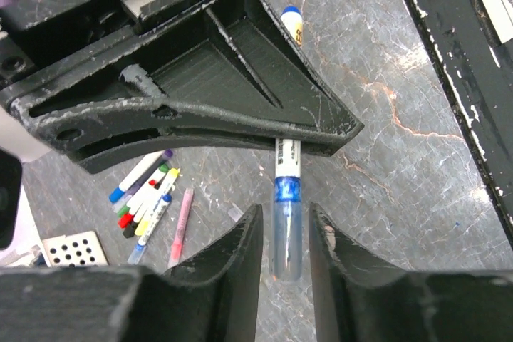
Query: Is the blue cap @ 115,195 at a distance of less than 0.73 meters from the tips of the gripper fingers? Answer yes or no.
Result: yes
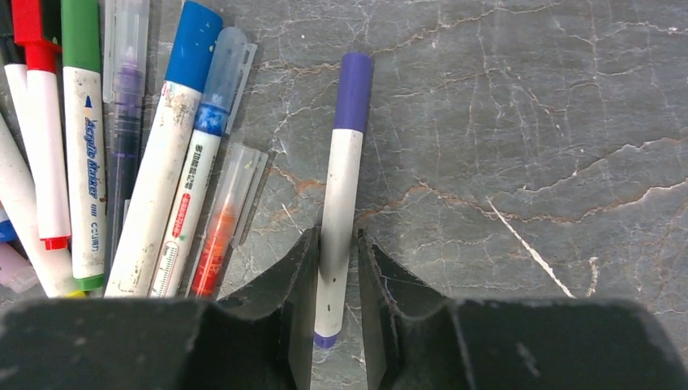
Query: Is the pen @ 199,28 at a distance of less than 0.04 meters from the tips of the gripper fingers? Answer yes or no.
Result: no
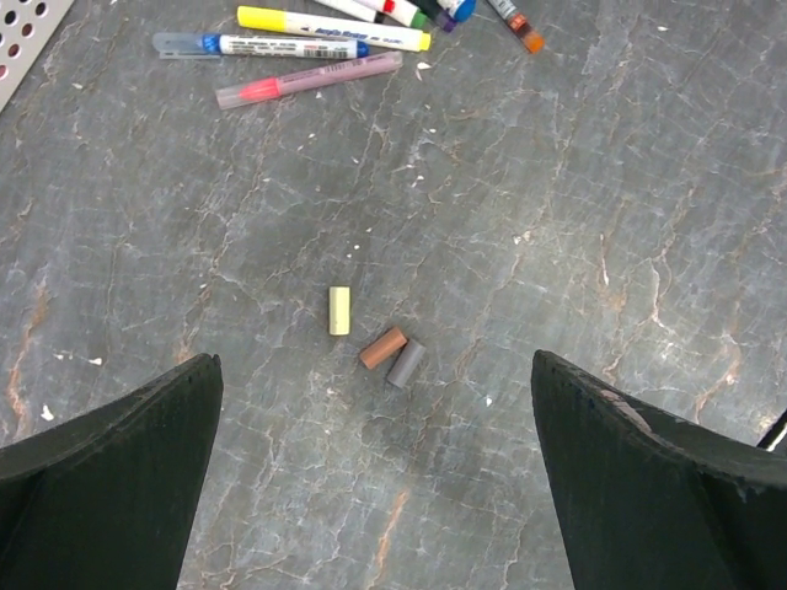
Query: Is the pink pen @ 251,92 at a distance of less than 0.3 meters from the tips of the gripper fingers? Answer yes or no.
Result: yes
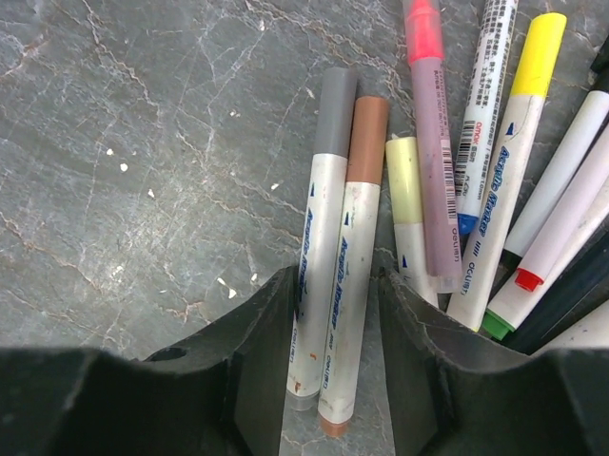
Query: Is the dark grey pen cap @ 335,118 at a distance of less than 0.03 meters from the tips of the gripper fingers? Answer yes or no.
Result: no
